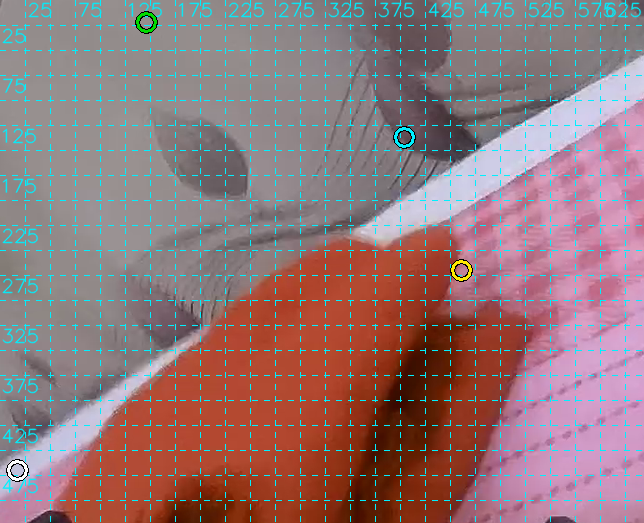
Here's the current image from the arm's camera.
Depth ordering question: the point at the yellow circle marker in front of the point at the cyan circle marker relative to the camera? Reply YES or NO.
YES.
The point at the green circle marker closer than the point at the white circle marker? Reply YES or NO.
YES.
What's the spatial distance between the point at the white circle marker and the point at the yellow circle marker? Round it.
In the real scene, the point at the white circle marker and the point at the yellow circle marker are separated by 55 centimetres, point to point.
